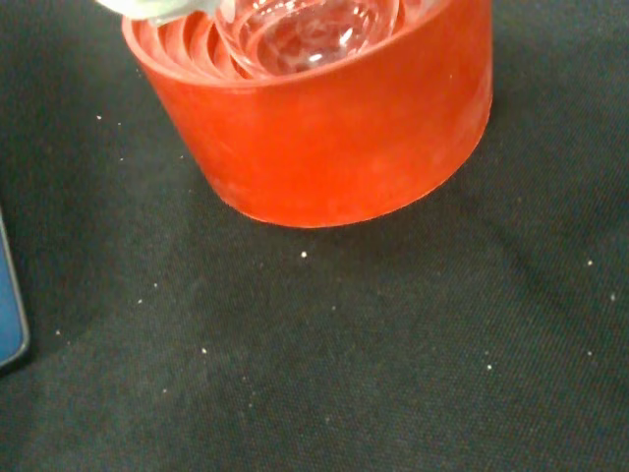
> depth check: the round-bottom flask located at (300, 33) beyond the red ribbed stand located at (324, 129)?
yes
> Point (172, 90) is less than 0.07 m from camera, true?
no
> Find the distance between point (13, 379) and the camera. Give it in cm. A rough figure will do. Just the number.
16
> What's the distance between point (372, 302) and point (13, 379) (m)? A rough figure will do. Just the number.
0.09
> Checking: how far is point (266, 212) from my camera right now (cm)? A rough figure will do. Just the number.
16
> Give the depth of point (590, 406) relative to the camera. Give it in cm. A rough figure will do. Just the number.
12
